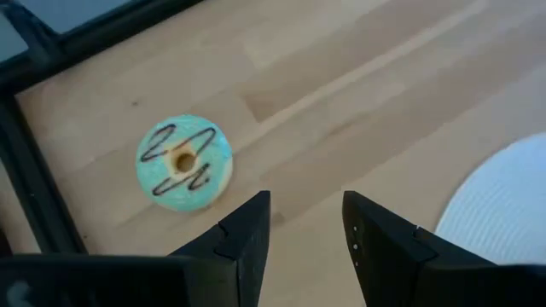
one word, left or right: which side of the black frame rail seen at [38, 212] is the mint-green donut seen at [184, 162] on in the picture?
right
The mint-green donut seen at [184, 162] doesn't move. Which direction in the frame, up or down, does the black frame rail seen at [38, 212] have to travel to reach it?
up
